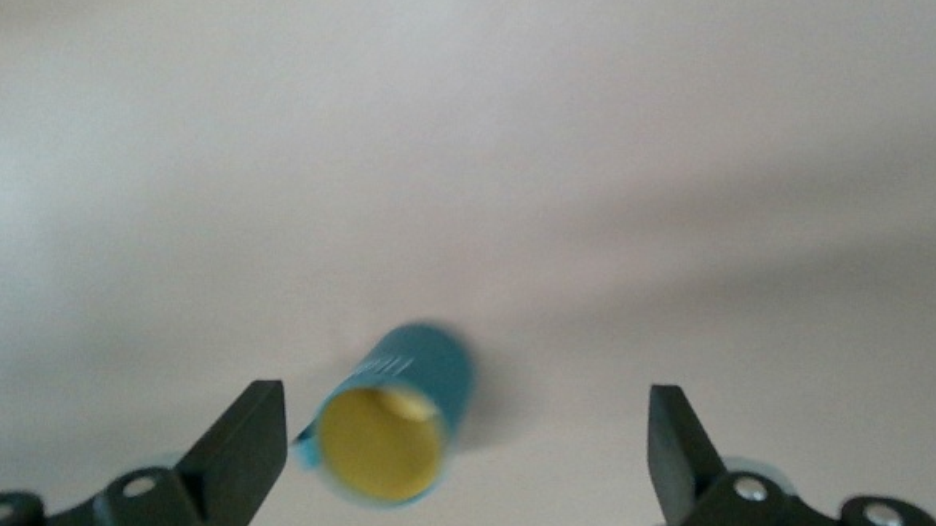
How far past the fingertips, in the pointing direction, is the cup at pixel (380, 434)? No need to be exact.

0.23 metres.

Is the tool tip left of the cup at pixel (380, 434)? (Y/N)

N.

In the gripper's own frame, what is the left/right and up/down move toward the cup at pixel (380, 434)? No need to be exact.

Left: 0.08 metres, down: 0.14 metres.

